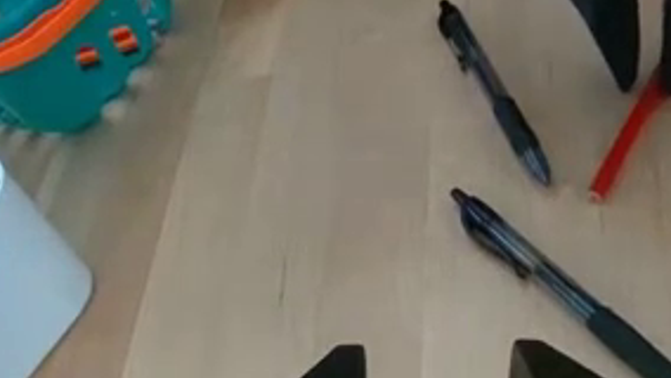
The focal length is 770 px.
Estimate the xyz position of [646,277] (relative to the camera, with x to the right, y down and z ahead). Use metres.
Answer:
(0.119, 0.034, 0.289)

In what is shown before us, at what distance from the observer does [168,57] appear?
0.490 m

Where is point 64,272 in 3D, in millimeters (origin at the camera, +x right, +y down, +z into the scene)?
(-130, 41, 369)

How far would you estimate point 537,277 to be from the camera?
30.2 cm

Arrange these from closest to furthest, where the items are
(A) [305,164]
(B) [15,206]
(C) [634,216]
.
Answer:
(C) [634,216]
(B) [15,206]
(A) [305,164]

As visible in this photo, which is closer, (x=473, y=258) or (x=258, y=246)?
(x=473, y=258)

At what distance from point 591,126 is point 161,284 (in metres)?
0.216

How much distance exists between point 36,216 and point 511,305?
216 millimetres

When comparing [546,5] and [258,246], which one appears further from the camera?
[546,5]

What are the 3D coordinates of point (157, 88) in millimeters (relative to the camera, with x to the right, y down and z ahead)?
(-108, -60, 475)

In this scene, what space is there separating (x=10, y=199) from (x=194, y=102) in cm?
14.3

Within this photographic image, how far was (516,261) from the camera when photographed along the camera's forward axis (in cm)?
30.8

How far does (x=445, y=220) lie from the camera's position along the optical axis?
1.113 feet

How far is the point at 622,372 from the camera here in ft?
0.884

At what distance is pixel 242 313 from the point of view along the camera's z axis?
1.134ft

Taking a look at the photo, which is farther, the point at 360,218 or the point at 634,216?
the point at 360,218

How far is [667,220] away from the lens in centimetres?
30.1

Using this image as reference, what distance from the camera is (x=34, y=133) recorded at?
49.0 cm

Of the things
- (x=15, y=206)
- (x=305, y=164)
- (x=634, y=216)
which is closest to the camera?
(x=634, y=216)

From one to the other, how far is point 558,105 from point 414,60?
0.086 metres

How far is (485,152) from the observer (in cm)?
35.6

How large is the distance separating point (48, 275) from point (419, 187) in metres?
0.178

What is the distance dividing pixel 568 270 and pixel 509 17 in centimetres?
15.9
